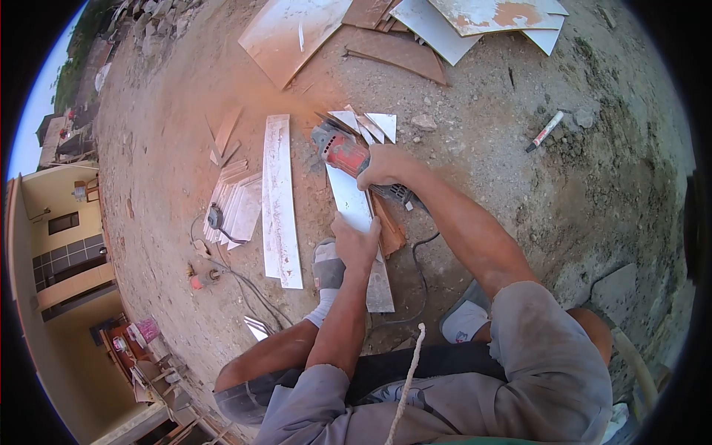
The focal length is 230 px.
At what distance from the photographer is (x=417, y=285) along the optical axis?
0.56 meters

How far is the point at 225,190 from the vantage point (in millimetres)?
650

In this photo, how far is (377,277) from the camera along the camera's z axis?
0.53 meters

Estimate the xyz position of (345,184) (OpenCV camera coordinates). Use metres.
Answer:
(-0.024, -0.094, 0.496)

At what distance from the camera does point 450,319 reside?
0.50 meters

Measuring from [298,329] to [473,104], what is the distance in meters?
0.63

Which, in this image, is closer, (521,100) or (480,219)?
(480,219)

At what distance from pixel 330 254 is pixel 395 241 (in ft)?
0.57

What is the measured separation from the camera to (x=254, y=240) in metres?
0.72

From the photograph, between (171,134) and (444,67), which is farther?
(171,134)

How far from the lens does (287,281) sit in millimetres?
674

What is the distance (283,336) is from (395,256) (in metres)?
0.32

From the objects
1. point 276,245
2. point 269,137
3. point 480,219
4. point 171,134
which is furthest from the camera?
point 171,134

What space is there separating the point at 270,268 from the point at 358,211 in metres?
0.37

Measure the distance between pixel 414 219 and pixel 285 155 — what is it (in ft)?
1.26

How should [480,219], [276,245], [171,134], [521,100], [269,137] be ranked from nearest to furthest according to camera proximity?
[480,219] < [521,100] < [269,137] < [276,245] < [171,134]

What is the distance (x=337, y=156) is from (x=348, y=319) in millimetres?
297

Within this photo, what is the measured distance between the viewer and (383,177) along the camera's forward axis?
0.35 metres

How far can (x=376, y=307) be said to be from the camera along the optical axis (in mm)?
555

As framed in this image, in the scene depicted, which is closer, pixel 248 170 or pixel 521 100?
pixel 521 100

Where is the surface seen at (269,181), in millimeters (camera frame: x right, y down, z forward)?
(-245, -130, 607)

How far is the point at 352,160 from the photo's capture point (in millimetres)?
404

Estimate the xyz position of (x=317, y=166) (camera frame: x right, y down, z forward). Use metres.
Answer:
(-0.102, -0.162, 0.582)
